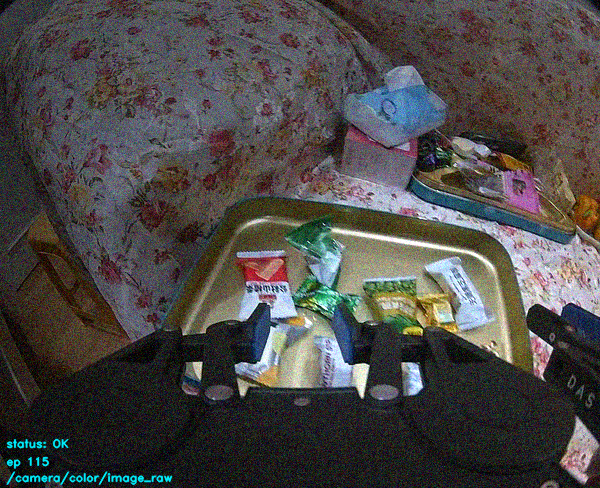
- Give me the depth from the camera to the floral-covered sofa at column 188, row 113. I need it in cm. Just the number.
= 19.7
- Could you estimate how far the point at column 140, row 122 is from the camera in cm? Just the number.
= 17.5
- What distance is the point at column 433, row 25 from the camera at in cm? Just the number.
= 28.8
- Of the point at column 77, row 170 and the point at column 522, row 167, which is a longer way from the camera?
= point at column 522, row 167
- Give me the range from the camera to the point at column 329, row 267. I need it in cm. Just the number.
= 25.5
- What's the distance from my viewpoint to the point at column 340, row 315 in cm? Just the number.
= 12.3
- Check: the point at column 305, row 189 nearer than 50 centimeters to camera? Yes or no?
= Yes.
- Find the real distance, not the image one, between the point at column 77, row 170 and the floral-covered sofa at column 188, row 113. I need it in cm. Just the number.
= 10.1
